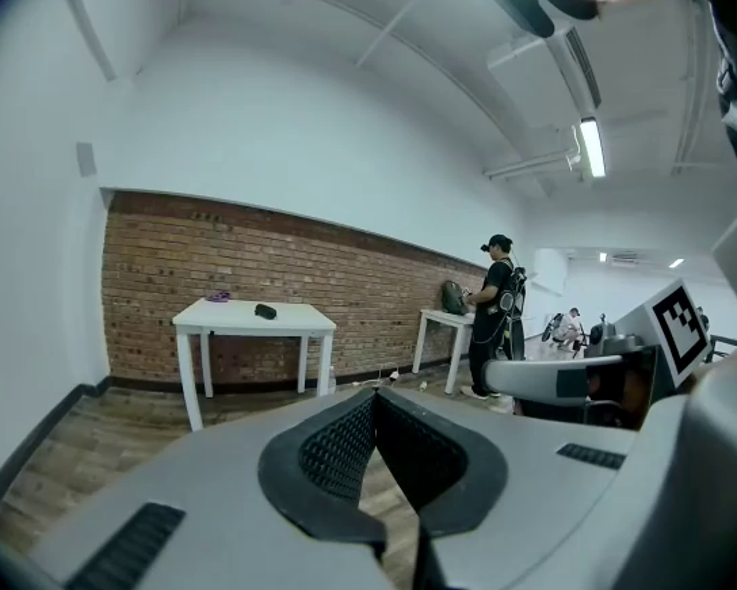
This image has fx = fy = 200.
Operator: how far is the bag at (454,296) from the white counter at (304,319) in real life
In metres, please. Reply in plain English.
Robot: Taking depth into account, the white counter at (304,319) and the bag at (454,296) are 1.80 meters apart.
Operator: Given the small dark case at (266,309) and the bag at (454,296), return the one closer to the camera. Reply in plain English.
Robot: Between the small dark case at (266,309) and the bag at (454,296), the one closer to the camera is the small dark case.
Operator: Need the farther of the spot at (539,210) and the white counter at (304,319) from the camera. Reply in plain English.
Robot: Of the two, the spot at (539,210) and the white counter at (304,319), the farther is the spot at (539,210).
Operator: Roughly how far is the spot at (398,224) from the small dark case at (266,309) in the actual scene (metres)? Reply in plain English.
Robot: Between the spot at (398,224) and the small dark case at (266,309), the distance is 1.36 meters.
